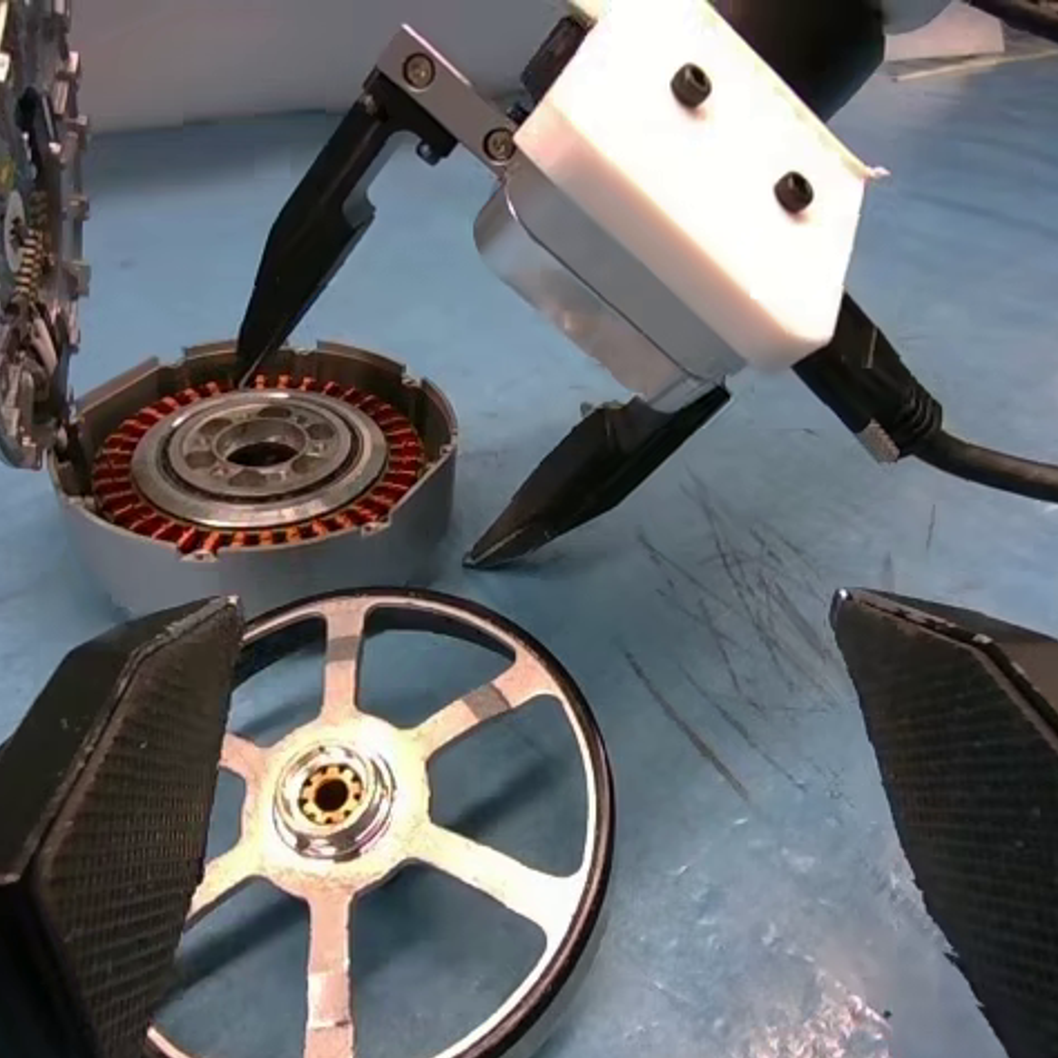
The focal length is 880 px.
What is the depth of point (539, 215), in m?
0.118
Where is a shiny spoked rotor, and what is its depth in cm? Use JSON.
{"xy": [338, 793], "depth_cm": 13.8}
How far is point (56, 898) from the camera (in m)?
0.060
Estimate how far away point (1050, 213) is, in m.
0.493
